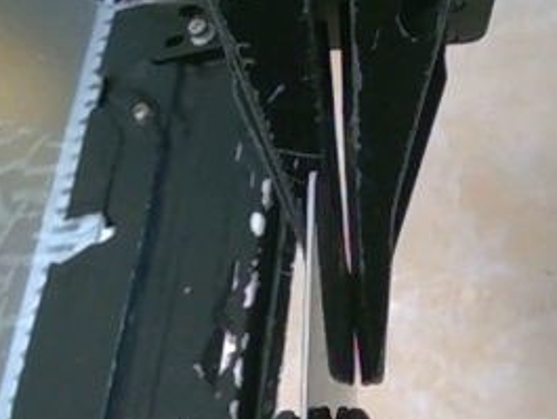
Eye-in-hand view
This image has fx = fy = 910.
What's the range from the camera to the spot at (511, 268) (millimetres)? About 335 mm from the camera.
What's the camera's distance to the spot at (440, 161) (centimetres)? Its depth is about 37.5 cm.
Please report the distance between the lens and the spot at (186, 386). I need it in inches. It's about 14.9 in away.
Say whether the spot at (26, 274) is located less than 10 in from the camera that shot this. Nope
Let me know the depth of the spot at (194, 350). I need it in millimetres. Roughly 385 mm.
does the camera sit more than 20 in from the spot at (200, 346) Nope
